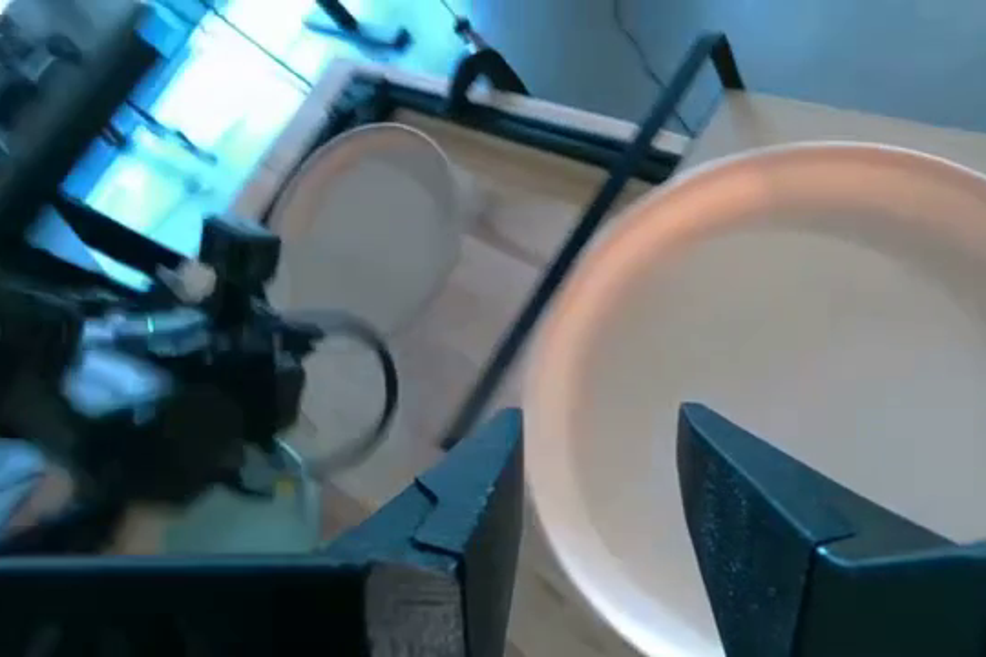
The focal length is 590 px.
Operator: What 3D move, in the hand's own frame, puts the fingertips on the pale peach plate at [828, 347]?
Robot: 8.9 cm right, 2.3 cm down, 9.6 cm forward
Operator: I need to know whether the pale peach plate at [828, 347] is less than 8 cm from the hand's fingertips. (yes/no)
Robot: No
